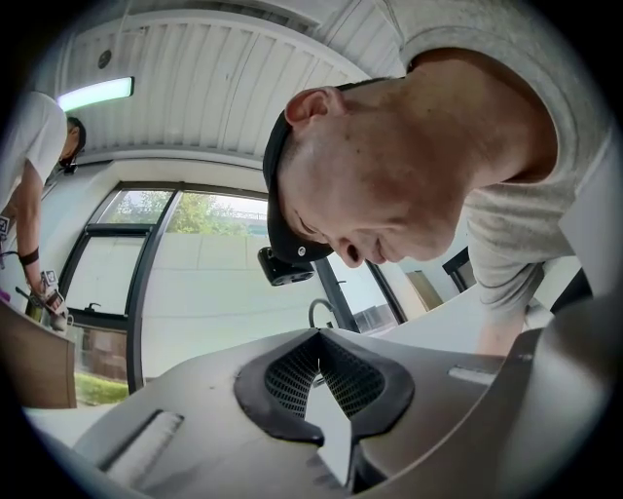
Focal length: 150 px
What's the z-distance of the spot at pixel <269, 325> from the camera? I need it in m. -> The spot at pixel <269, 325> sits about 1.004 meters away.
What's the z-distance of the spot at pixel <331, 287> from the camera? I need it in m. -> The spot at pixel <331, 287> sits about 1.434 meters away.
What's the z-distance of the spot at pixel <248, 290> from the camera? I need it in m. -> The spot at pixel <248, 290> sits about 1.104 meters away.
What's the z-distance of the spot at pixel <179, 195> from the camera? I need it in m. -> The spot at pixel <179, 195> sits about 1.298 meters away.
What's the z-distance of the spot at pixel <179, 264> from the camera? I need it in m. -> The spot at pixel <179, 264> sits about 0.946 meters away.
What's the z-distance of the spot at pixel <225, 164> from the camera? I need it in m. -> The spot at pixel <225, 164> sits about 1.476 meters away.
